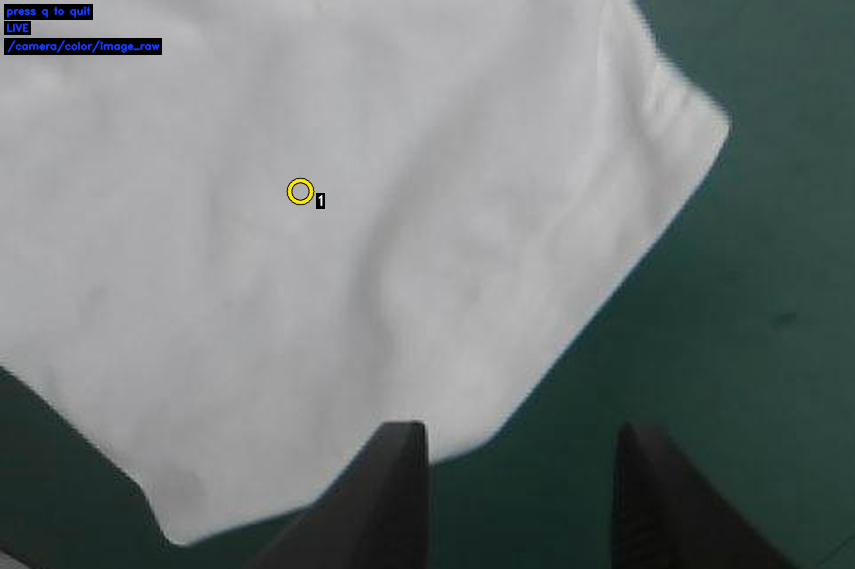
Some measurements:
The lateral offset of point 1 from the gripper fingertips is 60 millimeters left.
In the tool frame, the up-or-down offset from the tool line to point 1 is 3 millimeters up.
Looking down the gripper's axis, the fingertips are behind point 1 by 132 millimeters.
